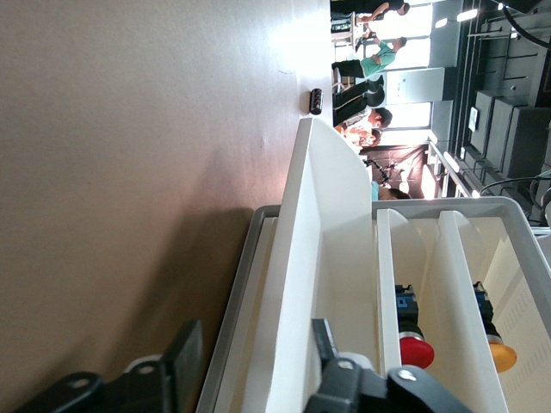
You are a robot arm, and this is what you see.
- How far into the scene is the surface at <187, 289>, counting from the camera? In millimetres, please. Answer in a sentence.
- Its depth is about 255 millimeters.
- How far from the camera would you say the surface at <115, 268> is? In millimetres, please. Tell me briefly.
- About 181 millimeters.
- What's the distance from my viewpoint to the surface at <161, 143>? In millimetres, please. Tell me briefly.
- About 222 millimeters from the camera.
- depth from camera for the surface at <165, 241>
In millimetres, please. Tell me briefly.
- Estimated at 228 millimeters.
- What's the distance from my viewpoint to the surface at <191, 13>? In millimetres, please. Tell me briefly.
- About 260 millimeters.
